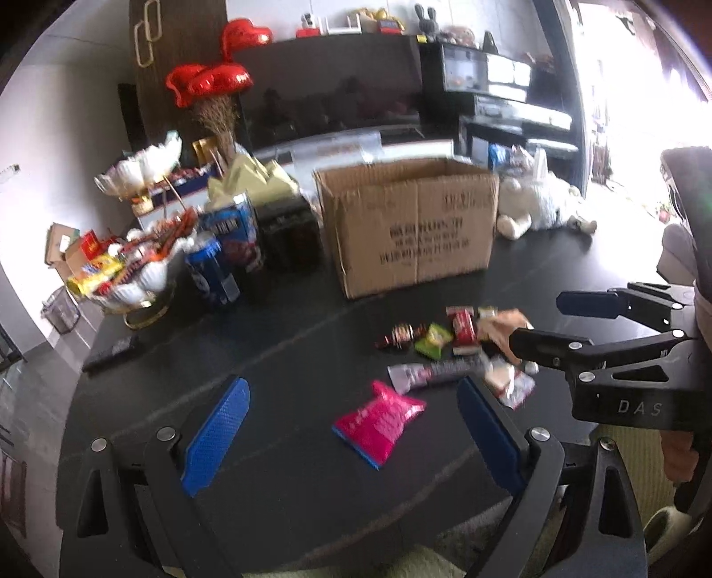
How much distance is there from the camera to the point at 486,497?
175 mm

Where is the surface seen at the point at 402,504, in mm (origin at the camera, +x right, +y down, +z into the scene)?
(43, 175, 186)

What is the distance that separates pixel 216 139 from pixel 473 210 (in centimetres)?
160.1

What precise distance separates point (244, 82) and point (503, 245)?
1443 millimetres

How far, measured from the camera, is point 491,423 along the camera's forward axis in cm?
7.9

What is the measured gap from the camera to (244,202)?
1.308 feet

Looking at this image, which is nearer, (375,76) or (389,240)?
(389,240)

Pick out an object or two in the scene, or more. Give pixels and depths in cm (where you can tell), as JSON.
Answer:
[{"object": "long dark bar", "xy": [438, 371], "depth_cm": 26.7}, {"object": "dark remote", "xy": [111, 351]}, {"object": "pink packet", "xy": [378, 420], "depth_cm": 22.7}, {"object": "red packet", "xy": [462, 331], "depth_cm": 29.8}, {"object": "black table", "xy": [289, 356], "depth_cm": 32.5}, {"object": "white plush toy", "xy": [543, 204], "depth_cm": 44.2}]

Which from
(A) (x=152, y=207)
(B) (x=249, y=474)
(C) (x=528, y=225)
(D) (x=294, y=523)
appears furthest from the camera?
(A) (x=152, y=207)

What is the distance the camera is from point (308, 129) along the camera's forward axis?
4.760 ft

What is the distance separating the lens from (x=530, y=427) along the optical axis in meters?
0.214

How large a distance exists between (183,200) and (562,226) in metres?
1.627

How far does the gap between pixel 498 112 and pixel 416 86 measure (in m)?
0.582

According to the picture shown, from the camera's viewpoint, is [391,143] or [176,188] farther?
[391,143]

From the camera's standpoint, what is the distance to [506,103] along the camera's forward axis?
1.180 meters

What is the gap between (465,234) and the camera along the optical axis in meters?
0.350

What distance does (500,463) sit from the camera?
6.7 cm

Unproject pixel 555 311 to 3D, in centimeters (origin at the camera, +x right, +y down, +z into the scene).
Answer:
(29.7, 1.3, 32.0)
